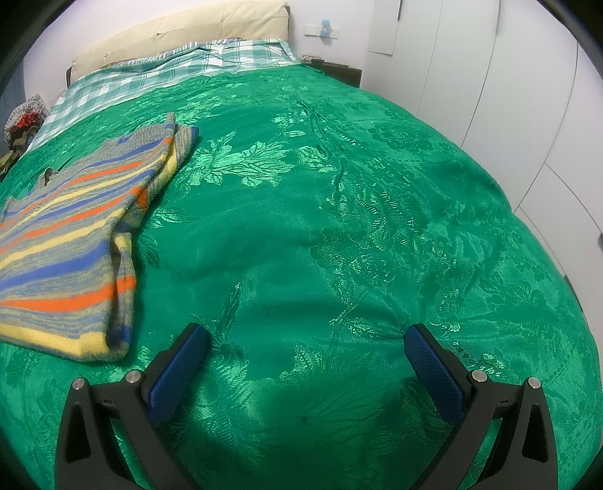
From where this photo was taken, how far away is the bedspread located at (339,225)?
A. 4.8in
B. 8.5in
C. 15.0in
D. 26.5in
A.
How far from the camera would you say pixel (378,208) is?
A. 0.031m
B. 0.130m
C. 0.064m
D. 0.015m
B.
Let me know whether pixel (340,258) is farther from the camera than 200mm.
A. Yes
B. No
B.
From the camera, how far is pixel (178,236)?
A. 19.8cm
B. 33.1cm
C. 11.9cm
C.
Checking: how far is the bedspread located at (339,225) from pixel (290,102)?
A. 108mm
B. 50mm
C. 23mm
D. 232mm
D.
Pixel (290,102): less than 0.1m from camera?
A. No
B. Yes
A.
